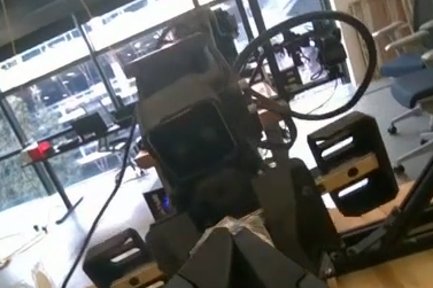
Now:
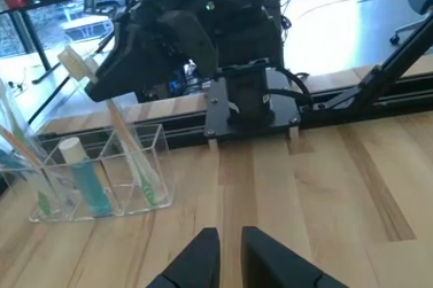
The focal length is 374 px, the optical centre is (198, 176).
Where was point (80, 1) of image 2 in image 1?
[95, 143]
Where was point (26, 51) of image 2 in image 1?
[48, 192]
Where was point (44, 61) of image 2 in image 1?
[65, 200]
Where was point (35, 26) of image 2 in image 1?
[55, 170]
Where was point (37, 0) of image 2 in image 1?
[57, 149]
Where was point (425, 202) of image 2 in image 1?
out of view
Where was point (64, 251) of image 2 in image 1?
out of view
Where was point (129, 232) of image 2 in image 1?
out of view
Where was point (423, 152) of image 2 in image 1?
out of view
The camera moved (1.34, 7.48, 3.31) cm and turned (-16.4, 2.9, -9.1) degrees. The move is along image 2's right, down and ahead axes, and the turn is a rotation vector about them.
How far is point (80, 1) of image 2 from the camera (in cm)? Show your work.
Same point in image 1: (95, 143)
Lens distortion: small
Corrected for the turn = (95, 143) rotated by (16.4, -2.9, 9.1) degrees = (82, 8)
Parallax in y = 8 − 1 = 7 px, too small to triangulate
Depth by eye ≈ 396.1 cm
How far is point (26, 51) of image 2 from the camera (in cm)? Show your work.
Same point in image 1: (48, 192)
Lens distortion: small
Corrected for the turn = (48, 192) rotated by (16.4, -2.9, 9.1) degrees = (27, 55)
Parallax in y = 55 − 51 = 4 px, too small to triangulate
Depth by eye ≈ 440.1 cm
